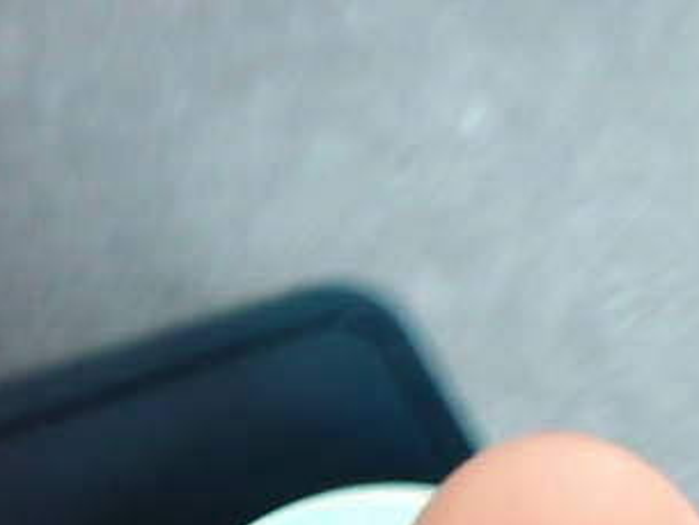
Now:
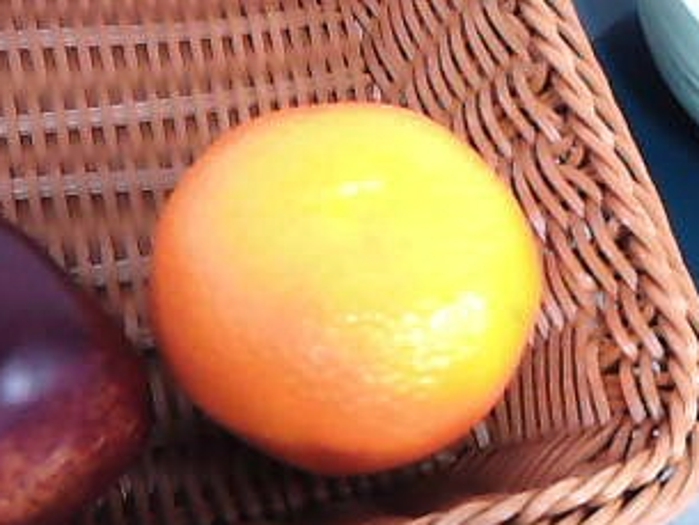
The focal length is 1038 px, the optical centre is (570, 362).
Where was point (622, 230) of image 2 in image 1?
out of view
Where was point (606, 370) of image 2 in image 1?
out of view
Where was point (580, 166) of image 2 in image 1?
out of view
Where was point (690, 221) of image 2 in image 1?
out of view
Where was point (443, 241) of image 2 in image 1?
out of view
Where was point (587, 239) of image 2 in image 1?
out of view
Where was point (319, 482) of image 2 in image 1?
out of view
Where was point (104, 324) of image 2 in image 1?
out of view
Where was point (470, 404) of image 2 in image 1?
out of view
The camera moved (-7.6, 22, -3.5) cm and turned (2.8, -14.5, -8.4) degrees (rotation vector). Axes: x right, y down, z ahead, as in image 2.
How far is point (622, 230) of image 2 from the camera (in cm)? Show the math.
Match in image 1: out of view, so can't triangulate
Estimated depth ≈ 22.3 cm
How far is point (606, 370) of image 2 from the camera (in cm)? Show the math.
Match in image 1: out of view, so can't triangulate
Estimated depth ≈ 22.2 cm
